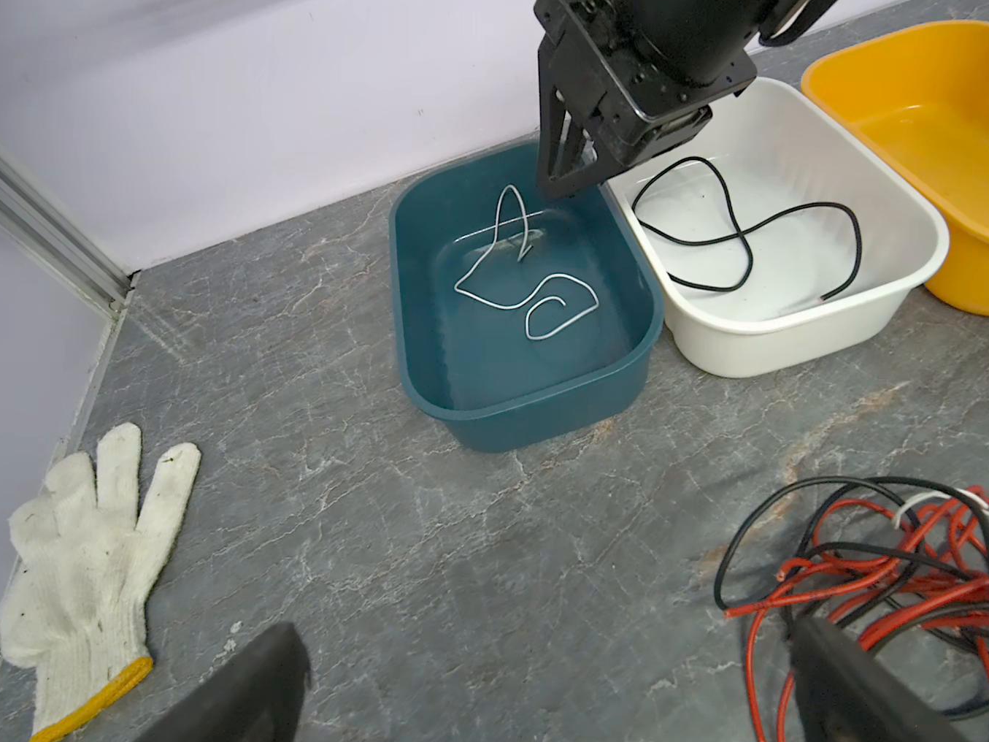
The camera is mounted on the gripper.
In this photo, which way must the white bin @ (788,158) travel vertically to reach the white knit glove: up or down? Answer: down
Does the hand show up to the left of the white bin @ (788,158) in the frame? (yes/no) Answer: yes
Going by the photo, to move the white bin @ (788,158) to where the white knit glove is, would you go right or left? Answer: left
